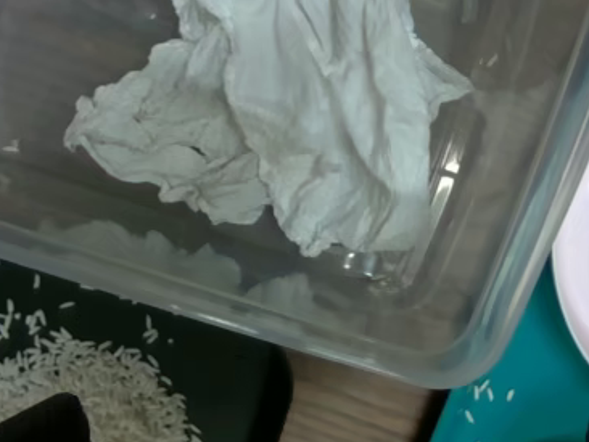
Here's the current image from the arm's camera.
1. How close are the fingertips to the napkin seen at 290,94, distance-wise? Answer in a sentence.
Measured from the fingertips, the napkin seen at 290,94 is 5.7 inches away.
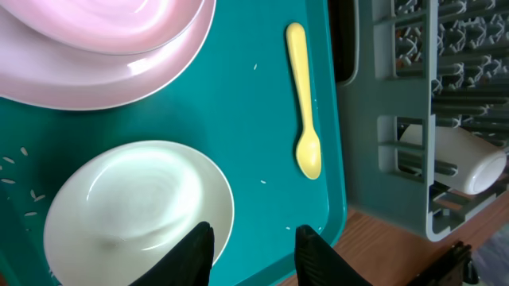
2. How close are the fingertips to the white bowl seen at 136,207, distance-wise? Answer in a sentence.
Measured from the fingertips, the white bowl seen at 136,207 is 6.1 inches away.
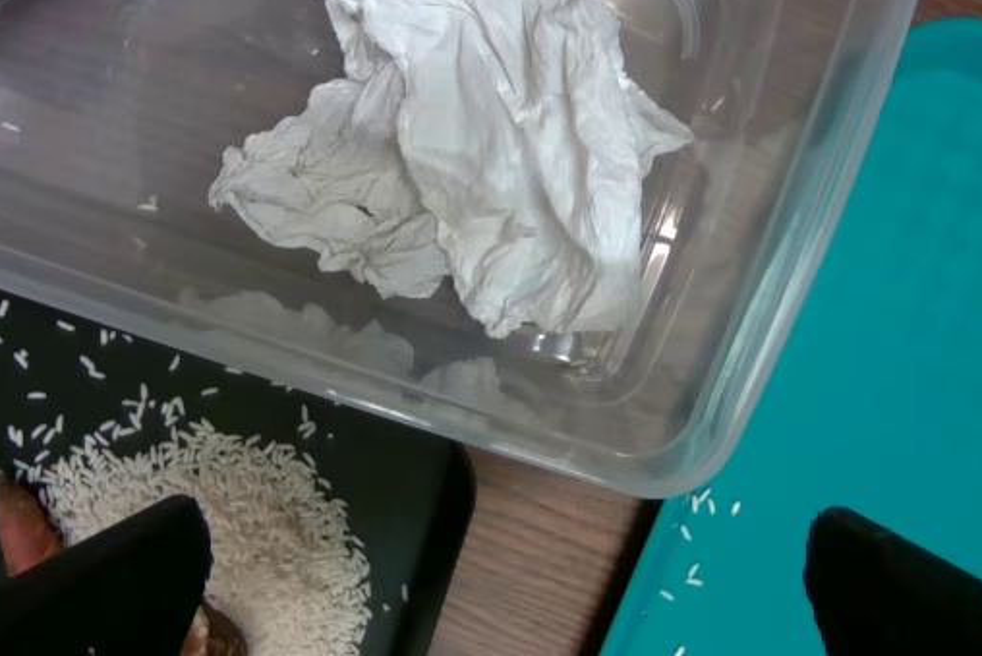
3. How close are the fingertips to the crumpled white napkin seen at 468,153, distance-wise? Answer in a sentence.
Measured from the fingertips, the crumpled white napkin seen at 468,153 is 5.7 inches away.
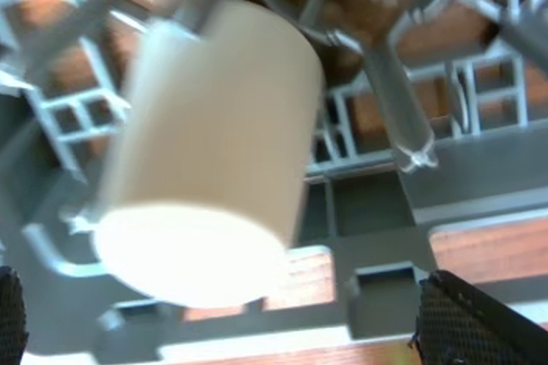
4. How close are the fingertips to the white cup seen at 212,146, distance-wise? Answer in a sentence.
Measured from the fingertips, the white cup seen at 212,146 is 2.2 inches away.
